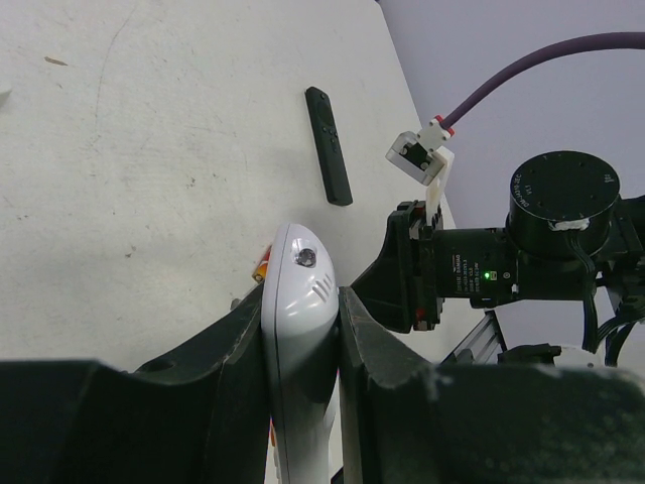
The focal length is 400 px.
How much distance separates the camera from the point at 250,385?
0.300ft

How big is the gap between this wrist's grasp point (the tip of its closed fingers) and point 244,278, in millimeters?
183

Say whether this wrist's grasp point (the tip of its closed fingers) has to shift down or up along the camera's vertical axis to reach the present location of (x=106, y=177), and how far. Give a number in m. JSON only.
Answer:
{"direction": "up", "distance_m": 0.061}

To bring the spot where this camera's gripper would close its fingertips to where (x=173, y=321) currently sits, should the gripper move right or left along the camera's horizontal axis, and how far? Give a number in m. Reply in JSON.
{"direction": "left", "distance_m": 0.092}

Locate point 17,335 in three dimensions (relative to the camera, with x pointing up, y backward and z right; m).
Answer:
(-0.044, -0.194, -0.150)

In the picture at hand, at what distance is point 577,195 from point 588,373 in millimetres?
229

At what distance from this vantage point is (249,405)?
0.091 m

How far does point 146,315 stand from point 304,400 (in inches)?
6.63

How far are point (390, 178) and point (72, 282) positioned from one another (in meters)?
0.486

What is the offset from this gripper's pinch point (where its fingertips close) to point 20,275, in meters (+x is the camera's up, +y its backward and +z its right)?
(0.002, -0.053, -0.150)

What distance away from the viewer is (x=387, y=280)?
328 millimetres

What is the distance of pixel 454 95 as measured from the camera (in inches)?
32.39

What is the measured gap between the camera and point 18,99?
225 millimetres

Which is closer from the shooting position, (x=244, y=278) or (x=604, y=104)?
(x=244, y=278)

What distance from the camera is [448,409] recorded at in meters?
0.031

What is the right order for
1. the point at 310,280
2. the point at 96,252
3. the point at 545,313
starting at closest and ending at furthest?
the point at 310,280, the point at 96,252, the point at 545,313

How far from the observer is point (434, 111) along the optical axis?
84.8 centimetres

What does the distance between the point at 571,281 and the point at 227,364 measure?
0.900 feet

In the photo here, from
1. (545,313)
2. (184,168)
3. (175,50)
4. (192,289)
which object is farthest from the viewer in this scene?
(545,313)

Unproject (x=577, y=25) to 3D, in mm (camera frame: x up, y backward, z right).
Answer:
(389, -690, 453)

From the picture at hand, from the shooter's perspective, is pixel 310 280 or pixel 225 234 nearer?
pixel 310 280

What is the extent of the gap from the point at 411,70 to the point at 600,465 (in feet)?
3.118

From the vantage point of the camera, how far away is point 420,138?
11.38 inches

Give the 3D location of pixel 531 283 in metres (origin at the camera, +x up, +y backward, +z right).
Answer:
(-0.027, -0.283, 0.152)

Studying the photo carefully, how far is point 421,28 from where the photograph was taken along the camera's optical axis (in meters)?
0.849

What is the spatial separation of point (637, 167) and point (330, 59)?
1.791ft

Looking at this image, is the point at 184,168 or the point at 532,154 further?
the point at 532,154
